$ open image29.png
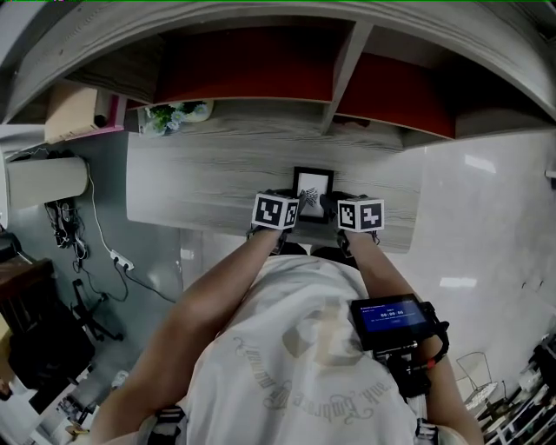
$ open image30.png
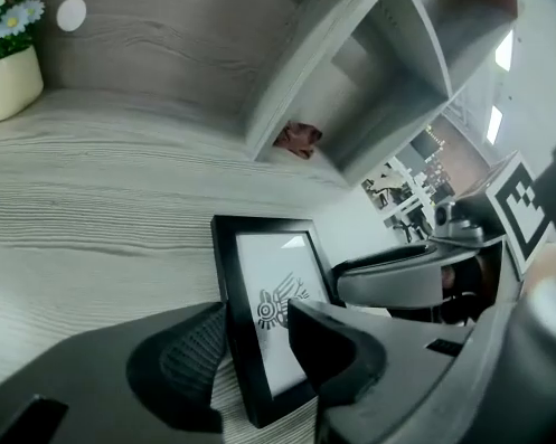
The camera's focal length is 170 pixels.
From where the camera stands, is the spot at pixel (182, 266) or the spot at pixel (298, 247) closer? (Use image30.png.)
the spot at pixel (182, 266)

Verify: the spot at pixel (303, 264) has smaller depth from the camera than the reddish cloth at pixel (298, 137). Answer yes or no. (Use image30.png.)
yes

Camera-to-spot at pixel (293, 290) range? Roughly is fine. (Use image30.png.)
14 cm

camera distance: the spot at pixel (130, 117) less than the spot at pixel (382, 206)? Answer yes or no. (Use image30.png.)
yes

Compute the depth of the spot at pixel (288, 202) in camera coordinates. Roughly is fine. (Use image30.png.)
21 cm

